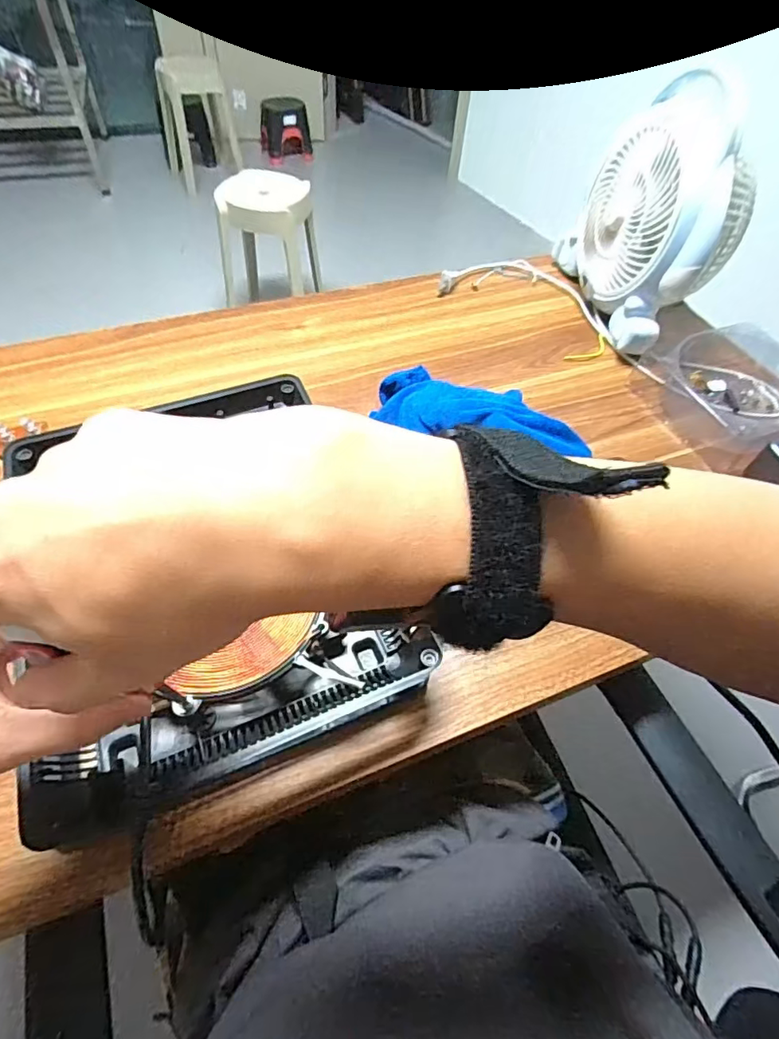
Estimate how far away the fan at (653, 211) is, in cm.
66.0
